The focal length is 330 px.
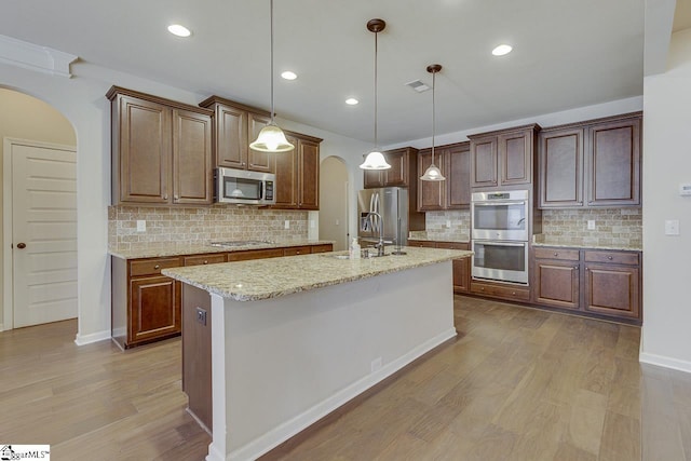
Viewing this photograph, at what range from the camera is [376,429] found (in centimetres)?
185

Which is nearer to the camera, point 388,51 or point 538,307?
point 388,51

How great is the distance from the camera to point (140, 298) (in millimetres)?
2926

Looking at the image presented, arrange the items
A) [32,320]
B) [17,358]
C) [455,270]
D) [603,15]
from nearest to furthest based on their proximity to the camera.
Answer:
[603,15] < [17,358] < [32,320] < [455,270]

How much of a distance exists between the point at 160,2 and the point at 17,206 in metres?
2.92

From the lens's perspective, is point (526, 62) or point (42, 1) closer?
point (42, 1)

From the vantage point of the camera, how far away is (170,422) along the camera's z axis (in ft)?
6.24

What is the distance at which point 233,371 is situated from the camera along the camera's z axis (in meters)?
1.55

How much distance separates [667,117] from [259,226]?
13.8 ft

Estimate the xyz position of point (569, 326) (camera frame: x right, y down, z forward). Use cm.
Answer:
(244, 104, 360)

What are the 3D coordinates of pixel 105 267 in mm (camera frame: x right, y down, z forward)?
(-2330, 356, 3209)

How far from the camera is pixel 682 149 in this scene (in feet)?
8.18

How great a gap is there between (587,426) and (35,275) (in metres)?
5.14

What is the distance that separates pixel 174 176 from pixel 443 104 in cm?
318

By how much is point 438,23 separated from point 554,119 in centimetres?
297

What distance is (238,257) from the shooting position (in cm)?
351

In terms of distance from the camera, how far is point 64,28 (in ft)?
8.20

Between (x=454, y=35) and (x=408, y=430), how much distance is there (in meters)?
2.76

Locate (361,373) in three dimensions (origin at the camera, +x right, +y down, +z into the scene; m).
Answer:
(0.11, 0.97, 2.25)

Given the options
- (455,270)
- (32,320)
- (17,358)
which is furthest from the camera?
(455,270)

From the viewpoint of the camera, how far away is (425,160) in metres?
5.62

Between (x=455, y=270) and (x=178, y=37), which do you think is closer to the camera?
(x=178, y=37)

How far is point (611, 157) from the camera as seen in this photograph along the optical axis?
3.85 meters
